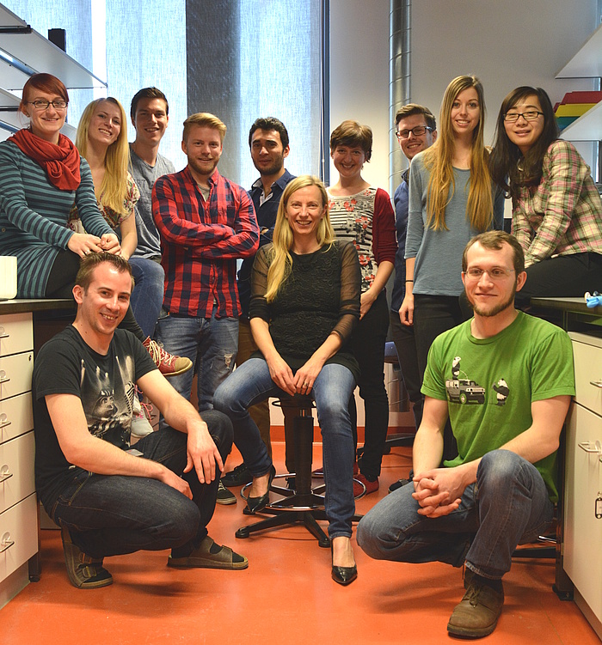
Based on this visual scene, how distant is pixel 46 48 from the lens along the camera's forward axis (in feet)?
11.9

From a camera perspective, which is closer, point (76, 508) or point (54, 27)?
point (76, 508)

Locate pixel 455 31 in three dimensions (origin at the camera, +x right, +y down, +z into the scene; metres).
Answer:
(0.99, -1.88, 4.33)

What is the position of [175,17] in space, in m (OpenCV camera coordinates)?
(-0.85, -2.08, 4.58)

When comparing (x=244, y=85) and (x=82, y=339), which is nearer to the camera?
(x=82, y=339)

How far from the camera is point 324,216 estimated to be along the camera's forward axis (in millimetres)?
2689

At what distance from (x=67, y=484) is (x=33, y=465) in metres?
0.16

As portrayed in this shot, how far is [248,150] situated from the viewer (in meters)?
4.48

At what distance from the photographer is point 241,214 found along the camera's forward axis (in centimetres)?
301

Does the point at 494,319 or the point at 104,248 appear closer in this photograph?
the point at 494,319

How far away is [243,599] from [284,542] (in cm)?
50

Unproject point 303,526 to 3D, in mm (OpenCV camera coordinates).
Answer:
(8, 794, 2609)

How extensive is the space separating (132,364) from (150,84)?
2.99 metres

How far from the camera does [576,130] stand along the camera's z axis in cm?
375

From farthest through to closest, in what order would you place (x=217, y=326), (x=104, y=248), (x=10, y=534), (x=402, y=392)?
(x=402, y=392) > (x=217, y=326) > (x=104, y=248) > (x=10, y=534)

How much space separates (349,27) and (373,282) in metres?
2.31

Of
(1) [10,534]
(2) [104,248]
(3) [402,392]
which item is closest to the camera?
(1) [10,534]

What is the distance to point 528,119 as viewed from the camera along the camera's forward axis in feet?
7.47

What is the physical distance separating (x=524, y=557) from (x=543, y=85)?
10.5 feet

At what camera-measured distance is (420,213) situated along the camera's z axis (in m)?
2.59

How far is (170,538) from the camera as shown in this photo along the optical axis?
194 centimetres

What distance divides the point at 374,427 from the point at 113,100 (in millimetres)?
1778

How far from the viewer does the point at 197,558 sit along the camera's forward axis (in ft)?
7.20
